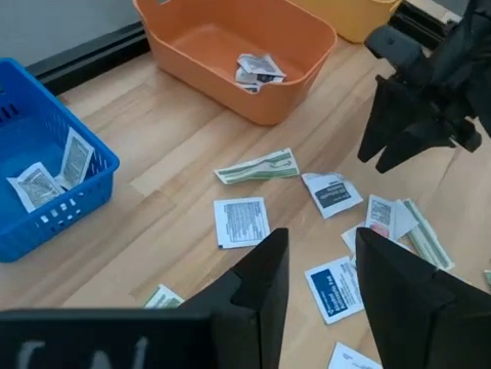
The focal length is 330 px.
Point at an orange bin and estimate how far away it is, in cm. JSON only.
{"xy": [202, 31], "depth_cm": 44.3}
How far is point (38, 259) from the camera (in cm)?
25.6
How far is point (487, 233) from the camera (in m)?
0.383
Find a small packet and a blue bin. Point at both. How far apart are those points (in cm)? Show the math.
Small packet: at (336, 196), depth ≈ 35.4 cm
Blue bin: at (17, 119), depth ≈ 30.9 cm
Offset in the image plane ≈ 31.4 cm
Depth offset = 35.4 - 30.9 = 4.5 cm
Total distance = √(offset in the image plane² + depth offset²) = √(31.4² + 4.5²) = 31.7 cm
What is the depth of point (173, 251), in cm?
28.5
